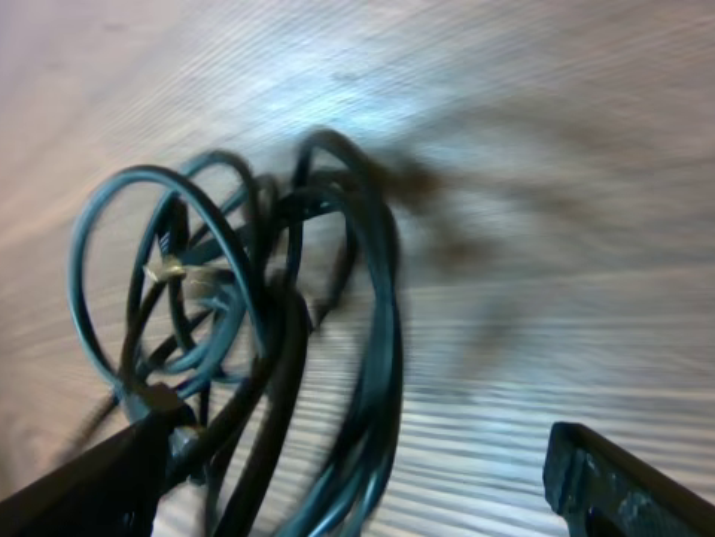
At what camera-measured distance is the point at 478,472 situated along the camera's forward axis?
7.18 inches

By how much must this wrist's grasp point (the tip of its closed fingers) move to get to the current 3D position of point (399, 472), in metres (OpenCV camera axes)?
(0.018, 0.054, 0.114)

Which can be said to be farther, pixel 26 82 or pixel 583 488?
pixel 26 82

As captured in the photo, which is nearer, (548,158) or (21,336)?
(548,158)

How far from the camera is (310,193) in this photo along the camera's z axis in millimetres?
188

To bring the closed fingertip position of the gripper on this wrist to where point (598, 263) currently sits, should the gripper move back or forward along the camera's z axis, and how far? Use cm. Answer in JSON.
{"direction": "forward", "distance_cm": 4.2}

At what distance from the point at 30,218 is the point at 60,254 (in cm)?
5.5

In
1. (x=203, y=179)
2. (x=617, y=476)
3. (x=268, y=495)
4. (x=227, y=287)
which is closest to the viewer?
(x=617, y=476)

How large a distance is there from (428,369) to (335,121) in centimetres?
10.0

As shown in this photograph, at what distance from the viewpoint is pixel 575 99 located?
130 millimetres

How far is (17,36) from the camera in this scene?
33.5 cm

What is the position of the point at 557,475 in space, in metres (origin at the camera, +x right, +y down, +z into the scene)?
(0.039, 0.041, 0.094)

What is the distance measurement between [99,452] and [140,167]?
0.630ft

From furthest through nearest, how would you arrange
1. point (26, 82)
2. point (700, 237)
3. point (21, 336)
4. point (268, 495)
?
point (21, 336), point (26, 82), point (268, 495), point (700, 237)

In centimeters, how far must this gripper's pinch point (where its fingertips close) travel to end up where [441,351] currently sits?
8.9

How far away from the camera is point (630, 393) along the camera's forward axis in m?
0.140

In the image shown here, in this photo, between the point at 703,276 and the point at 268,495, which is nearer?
the point at 703,276

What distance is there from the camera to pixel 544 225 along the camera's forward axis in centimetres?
14.4

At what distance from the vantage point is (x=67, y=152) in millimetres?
331

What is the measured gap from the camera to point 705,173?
4.56 inches

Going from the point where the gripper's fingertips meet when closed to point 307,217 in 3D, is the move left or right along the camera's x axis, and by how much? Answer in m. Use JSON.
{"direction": "left", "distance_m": 0.021}

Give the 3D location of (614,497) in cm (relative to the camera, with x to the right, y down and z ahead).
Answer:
(4.0, 3.5, 7.3)

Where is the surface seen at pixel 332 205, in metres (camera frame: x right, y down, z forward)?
(-0.009, -0.024, 0.185)

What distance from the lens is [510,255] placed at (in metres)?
0.153

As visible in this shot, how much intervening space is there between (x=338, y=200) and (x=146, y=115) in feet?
0.472

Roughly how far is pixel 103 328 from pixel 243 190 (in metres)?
0.221

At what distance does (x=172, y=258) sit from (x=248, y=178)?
49mm
